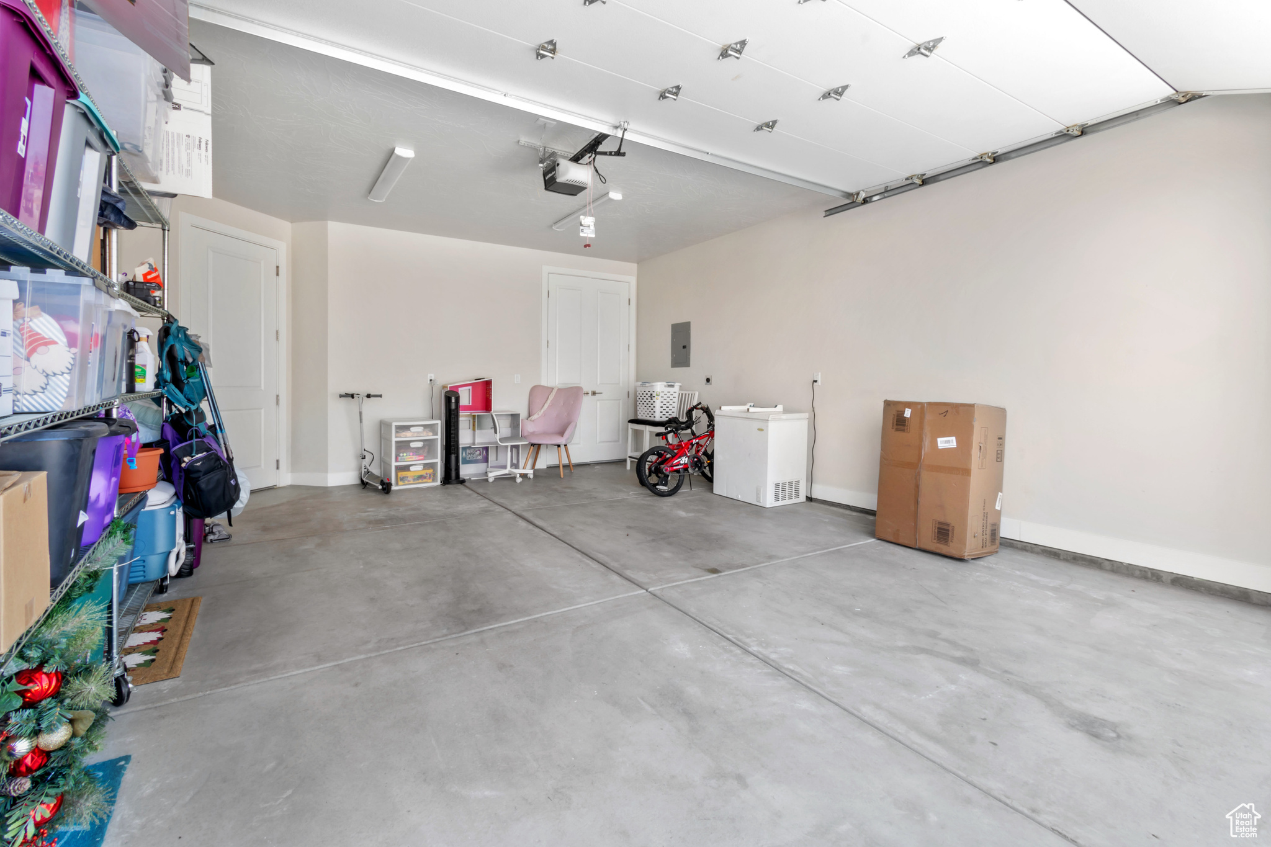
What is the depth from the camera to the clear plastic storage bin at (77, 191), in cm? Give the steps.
Edge pixels: (88, 113), (66, 249)
True size across the view ≈ 30.2 cm
Apparent size = √((88 − 66)² + (249 − 113)²) = 138 px
Focal length ≈ 550 px
Depth = focal length × true size ÷ apparent size = 550 × 30.2 ÷ 138 = 120.4 cm
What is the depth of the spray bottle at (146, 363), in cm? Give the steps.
Edge pixels: (145, 327), (145, 391)
True size across the view ≈ 23.9 cm
Apparent size = 391 − 327 = 64 px
Depth = focal length × true size ÷ apparent size = 550 × 23.9 ÷ 64 = 205.4 cm
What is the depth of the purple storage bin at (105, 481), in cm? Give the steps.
Edge pixels: (98, 418), (97, 541)
True size across the view ≈ 33.7 cm
Apparent size = √((98 − 97)² + (541 − 418)²) = 123 px
Depth = focal length × true size ÷ apparent size = 550 × 33.7 ÷ 123 = 150.7 cm
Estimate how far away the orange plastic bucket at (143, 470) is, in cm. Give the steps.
Edge pixels: (141, 448), (141, 491)
True size across the view ≈ 16.5 cm
Apparent size = 491 − 448 = 43 px
Depth = focal length × true size ÷ apparent size = 550 × 16.5 ÷ 43 = 211.0 cm
